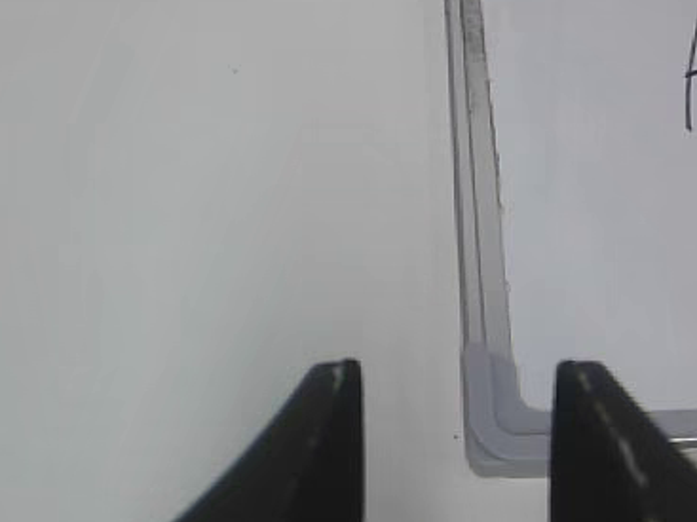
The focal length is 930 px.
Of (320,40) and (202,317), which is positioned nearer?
(202,317)

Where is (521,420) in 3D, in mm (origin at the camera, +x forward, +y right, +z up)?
(357, 66, -60)

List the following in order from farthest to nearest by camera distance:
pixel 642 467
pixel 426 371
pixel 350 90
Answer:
pixel 350 90 → pixel 426 371 → pixel 642 467

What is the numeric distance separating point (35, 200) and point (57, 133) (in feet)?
0.137

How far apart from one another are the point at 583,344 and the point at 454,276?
0.063 metres

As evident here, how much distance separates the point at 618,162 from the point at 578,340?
0.311 feet

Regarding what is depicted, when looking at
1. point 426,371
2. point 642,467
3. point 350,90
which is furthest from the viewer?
point 350,90

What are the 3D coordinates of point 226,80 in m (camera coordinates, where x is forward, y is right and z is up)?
(0.485, -0.063, 0.094)

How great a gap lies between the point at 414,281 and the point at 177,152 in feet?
0.462

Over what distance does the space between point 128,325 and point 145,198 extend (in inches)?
2.68

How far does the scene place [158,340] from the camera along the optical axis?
405 mm

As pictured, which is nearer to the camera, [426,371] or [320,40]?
[426,371]

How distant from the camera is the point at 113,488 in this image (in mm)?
372

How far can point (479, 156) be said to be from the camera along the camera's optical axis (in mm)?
433

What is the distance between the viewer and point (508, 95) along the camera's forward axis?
0.450 m

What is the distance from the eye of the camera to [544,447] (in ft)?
1.149

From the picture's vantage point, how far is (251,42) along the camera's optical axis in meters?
0.498

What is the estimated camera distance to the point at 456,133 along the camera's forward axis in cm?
44.4

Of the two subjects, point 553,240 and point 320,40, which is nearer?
point 553,240

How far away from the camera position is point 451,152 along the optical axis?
0.439 meters

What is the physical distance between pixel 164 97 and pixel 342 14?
10.5cm

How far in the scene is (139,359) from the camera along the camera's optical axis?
1.317 feet

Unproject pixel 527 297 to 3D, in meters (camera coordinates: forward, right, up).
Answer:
(0.389, 0.075, -0.015)
